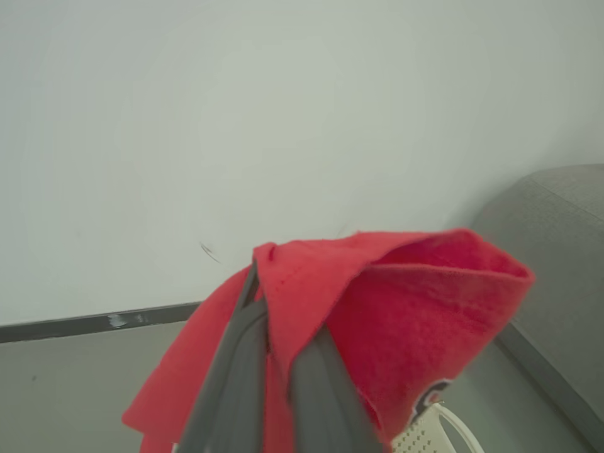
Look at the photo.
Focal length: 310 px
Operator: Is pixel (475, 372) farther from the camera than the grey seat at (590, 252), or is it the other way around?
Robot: Pixel (475, 372).
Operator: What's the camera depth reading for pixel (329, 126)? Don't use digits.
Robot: Forty-six centimetres.
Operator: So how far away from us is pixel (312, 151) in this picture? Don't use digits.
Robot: Forty-eight centimetres.
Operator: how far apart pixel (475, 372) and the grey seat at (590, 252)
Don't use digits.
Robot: Twenty-nine centimetres.
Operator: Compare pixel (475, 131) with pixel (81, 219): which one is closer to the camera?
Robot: Pixel (81, 219).
